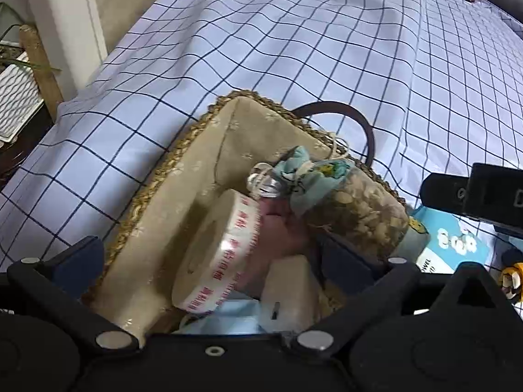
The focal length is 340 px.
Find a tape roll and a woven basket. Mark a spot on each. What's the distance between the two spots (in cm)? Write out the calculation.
Tape roll: at (216, 251), depth ≈ 18.7 cm
Woven basket: at (167, 182), depth ≈ 20.3 cm
Difference in the image plane ≈ 4.8 cm
Depth difference = 20.3 − 18.7 = 1.6 cm
Straight-line distance = √(difference in the image plane² + depth difference²) = √(4.8² + 1.6²) = 5.1 cm
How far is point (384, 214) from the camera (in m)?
0.220
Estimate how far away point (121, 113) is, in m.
0.318
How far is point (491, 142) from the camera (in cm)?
37.9
